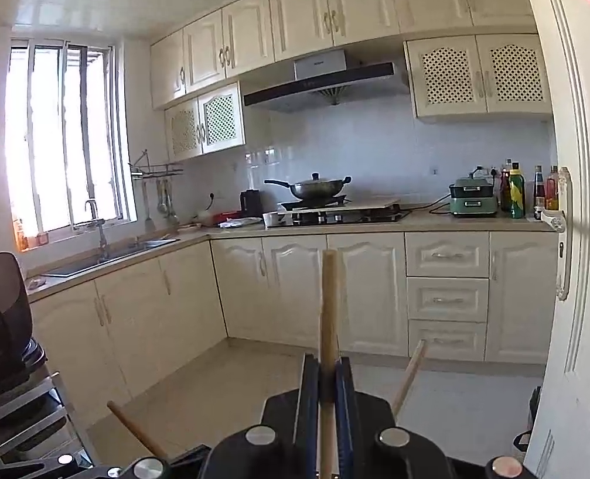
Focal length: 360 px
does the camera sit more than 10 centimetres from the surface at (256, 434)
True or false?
False
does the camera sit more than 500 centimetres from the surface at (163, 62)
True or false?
False
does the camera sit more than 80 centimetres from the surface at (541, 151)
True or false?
True
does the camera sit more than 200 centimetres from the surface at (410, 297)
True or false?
False
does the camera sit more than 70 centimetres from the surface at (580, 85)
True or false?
False
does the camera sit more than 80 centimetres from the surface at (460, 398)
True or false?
True
